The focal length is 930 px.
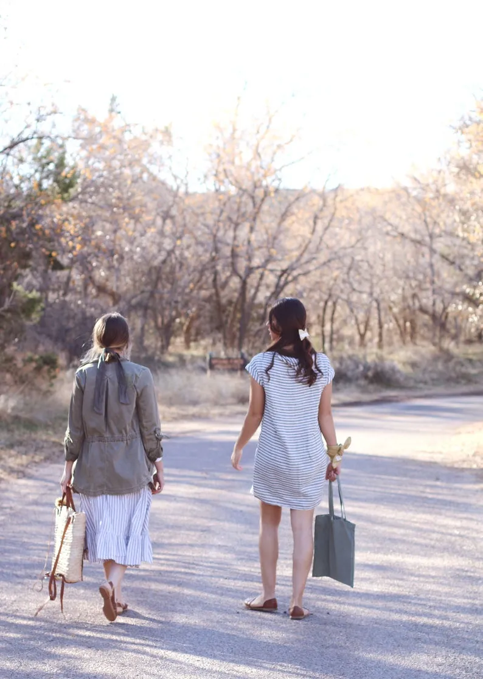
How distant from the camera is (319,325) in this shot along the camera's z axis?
192 feet

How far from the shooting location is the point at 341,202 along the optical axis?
3438 cm

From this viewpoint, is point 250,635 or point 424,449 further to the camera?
point 424,449

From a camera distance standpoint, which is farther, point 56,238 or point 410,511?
point 56,238

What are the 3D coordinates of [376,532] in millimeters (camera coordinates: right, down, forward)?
(1184, 1692, 8180)

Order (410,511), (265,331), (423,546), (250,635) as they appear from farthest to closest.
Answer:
(265,331) > (410,511) > (423,546) > (250,635)

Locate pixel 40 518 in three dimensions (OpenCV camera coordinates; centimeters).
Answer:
(-184, 164, 853)

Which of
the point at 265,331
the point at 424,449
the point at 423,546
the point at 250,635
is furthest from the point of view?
the point at 265,331

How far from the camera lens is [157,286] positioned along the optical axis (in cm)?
3609

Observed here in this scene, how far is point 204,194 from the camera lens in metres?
32.8

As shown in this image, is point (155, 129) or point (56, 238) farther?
point (155, 129)

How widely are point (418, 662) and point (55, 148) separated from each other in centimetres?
1606

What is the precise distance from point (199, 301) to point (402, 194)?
43.6ft

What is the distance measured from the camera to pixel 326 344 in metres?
54.7

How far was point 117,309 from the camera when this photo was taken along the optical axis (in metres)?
29.5

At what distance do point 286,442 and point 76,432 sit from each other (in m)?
1.22

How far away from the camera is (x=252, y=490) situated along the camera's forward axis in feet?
18.8

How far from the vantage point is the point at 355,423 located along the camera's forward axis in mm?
20281

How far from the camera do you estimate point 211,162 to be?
104 ft

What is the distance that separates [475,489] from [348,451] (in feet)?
11.2

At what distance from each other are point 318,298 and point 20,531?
4202cm

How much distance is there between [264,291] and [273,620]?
38.3 meters

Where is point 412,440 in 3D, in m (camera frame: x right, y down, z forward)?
(3.08, 1.83, 16.80)
